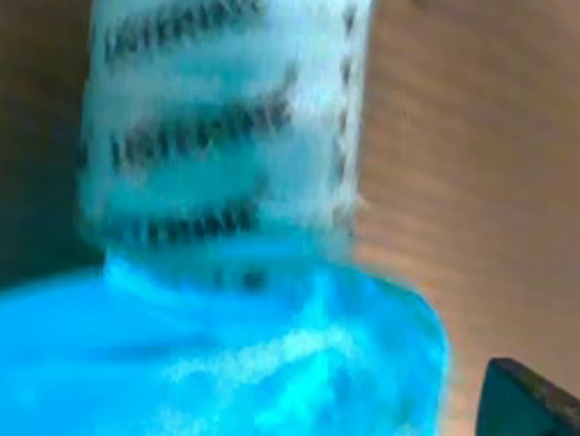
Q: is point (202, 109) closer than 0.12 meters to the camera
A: yes
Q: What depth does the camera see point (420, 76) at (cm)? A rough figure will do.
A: around 14 centimeters
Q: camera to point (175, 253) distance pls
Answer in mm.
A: around 82 millimeters
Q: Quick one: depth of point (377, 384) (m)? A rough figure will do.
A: around 0.09 meters
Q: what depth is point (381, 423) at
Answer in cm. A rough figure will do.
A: around 10 centimeters
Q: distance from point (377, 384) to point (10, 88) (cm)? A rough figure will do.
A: around 6 centimeters
